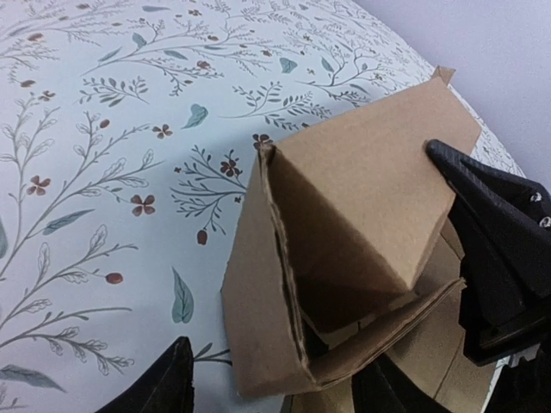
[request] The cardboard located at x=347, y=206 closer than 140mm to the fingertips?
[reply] yes
